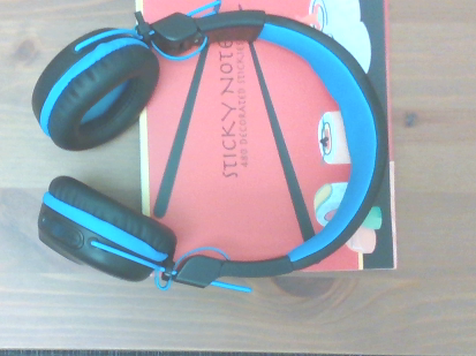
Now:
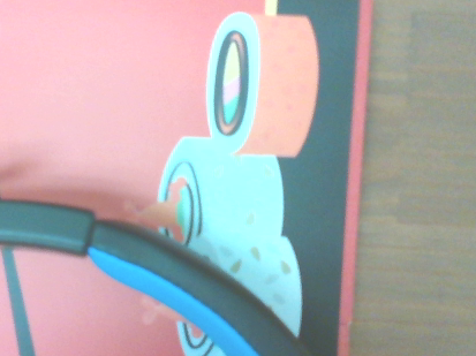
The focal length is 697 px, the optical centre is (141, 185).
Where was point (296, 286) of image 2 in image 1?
[368, 41]
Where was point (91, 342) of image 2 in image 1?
[287, 72]
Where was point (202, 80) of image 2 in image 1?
out of view
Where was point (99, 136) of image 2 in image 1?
out of view
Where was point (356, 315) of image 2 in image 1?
[392, 54]
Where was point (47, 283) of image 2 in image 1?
[267, 50]
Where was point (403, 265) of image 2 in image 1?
[409, 33]
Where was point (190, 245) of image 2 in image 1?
[324, 30]
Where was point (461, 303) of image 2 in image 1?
[433, 46]
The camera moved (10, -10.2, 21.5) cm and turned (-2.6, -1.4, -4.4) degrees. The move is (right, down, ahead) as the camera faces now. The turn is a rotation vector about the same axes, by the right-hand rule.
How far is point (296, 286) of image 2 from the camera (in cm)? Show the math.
In image 1: (368, 41)
Lens distortion: small
Without the rotation = (368, 41) rotated by (2.6, 1.4, 4.4) degrees = (401, 25)
Shift in y = 25 - 286 = -261 px
Pixels from centre = 25 - 185 = -160 px
Depth = (focal length × move down - pixels from centre × move ahead) / shift = (697 × (-10.2) - (-160) × 21.5) / (-261) = (-7109.4 - (-3440)) / (-261) = -3669.4 / (-261) = 14.1 cm
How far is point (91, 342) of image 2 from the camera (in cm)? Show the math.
In image 1: (287, 72)
Lens distortion: small
Without the rotation = (287, 72) rotated by (2.6, 1.4, 4.4) degrees = (316, 51)
Shift in y = 51 - 342 = -291 px
Pixels from centre = 51 - 185 = -134 px
Depth = (focal length × move down - pixels from centre × move ahead) / shift = (697 × (-10.2) - (-134) × 21.5) / (-291) = (-7109.4 - (-2881)) / (-291) = -4228.4 / (-291) = 14.5 cm
